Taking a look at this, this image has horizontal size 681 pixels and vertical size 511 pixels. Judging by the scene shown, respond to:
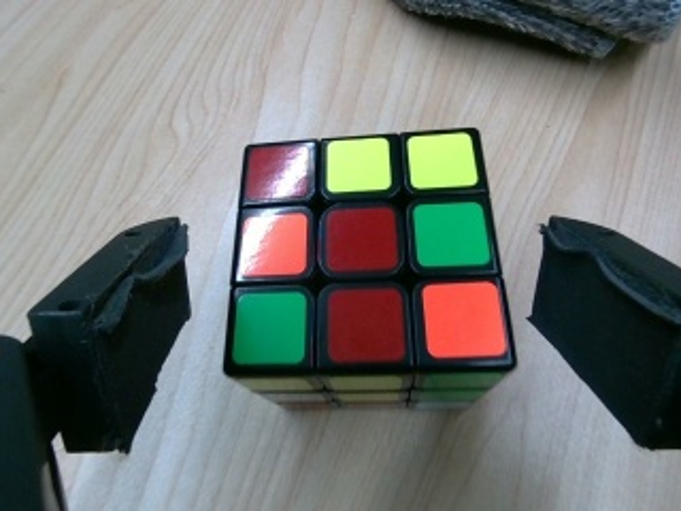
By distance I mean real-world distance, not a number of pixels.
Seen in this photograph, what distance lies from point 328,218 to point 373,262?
0.013m

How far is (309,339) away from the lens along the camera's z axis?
0.289ft

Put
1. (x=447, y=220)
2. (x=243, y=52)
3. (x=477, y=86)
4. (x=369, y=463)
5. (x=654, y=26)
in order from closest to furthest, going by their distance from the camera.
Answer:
(x=447, y=220) < (x=369, y=463) < (x=654, y=26) < (x=477, y=86) < (x=243, y=52)

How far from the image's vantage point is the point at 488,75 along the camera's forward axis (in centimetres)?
18.6

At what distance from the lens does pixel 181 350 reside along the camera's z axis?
0.151 meters

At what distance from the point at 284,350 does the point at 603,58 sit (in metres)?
0.178

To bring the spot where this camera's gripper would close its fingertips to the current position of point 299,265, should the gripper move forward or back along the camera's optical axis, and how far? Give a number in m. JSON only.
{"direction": "back", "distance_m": 0.023}

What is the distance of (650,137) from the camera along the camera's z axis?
166mm

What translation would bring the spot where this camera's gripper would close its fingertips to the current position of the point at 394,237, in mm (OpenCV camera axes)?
(3, -6, -23)

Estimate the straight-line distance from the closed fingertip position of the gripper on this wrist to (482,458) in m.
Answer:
0.066

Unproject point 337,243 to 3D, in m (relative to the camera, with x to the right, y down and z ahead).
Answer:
(-0.001, -0.002, 0.090)

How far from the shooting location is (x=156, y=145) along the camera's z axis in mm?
191

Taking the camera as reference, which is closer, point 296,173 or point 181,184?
point 296,173

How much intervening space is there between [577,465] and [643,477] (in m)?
0.016

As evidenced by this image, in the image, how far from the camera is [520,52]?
7.48 inches

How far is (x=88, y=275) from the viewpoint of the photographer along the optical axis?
0.076 m

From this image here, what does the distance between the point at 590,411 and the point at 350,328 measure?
85mm

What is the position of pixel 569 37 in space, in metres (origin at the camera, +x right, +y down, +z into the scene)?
(0.086, -0.082, 0.175)

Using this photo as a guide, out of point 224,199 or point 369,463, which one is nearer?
point 369,463

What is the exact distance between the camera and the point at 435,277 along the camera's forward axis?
8.5 centimetres

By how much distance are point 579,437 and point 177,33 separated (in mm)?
233

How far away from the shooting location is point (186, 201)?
177mm

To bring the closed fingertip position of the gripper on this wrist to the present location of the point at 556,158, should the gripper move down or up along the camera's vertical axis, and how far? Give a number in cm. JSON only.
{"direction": "up", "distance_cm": 3.7}

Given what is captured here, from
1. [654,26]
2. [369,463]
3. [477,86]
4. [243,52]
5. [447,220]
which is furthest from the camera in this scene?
[243,52]

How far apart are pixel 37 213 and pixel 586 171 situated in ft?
0.689

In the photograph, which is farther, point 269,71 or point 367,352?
point 269,71

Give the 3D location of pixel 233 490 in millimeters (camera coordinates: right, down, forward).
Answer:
(-31, 68, 133)
